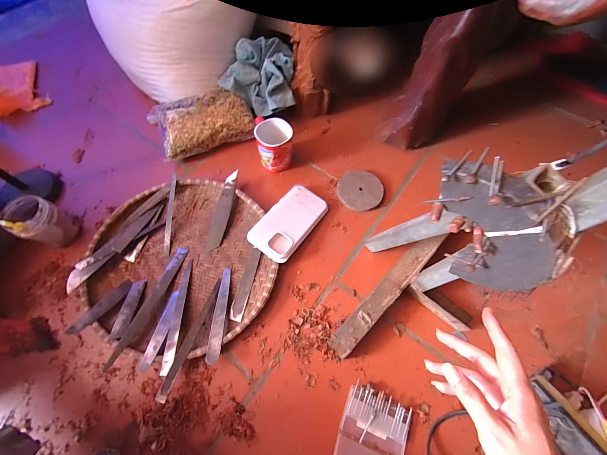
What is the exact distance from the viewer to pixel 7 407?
1.350 feet

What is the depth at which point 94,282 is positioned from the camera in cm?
47.9

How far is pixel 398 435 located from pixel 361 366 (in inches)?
3.96

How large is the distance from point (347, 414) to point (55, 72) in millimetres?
1143

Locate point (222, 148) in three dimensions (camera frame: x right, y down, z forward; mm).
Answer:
(-193, -190, 640)

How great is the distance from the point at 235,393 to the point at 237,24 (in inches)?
29.86

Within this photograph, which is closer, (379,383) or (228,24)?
(379,383)

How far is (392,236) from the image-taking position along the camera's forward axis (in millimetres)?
424

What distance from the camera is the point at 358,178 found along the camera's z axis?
0.597 meters

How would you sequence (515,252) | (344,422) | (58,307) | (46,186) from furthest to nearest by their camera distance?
(46,186) → (58,307) → (344,422) → (515,252)

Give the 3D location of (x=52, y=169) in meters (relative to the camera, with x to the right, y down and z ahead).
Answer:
(-0.569, -0.131, 0.606)

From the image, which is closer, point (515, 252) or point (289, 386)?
point (515, 252)

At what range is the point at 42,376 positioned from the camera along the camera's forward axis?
43.0 centimetres

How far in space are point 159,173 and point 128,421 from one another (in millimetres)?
479

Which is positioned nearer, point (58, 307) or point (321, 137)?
point (58, 307)

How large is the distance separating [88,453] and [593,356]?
31.80 inches

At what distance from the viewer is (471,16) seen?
16.38 inches

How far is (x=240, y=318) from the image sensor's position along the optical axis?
466 millimetres

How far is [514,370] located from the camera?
0.249 metres

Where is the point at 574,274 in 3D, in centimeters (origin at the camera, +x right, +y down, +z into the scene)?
(50.7, 8.8, 50.0)

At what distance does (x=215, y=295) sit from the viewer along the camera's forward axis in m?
0.482

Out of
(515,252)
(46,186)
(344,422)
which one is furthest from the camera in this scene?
(46,186)

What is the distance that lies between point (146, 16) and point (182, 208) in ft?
1.335
